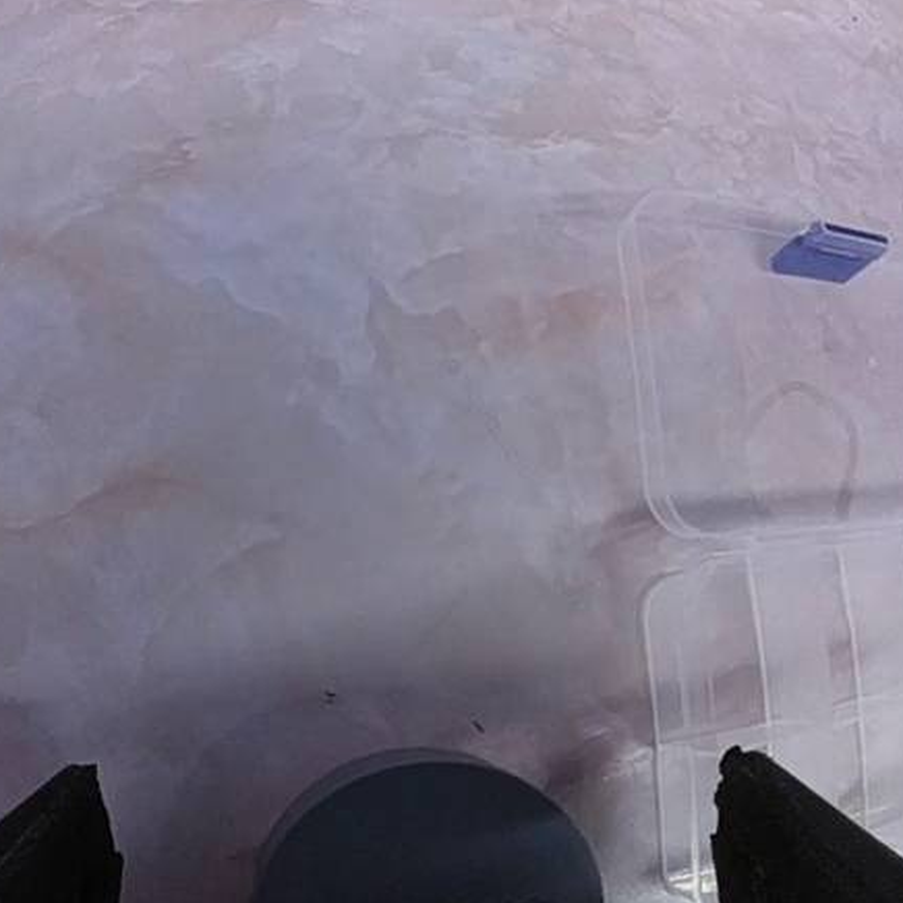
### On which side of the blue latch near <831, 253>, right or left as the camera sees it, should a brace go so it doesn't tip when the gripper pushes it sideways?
right

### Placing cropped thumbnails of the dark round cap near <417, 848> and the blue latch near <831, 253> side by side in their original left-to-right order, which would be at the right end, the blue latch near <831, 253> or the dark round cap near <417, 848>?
the blue latch

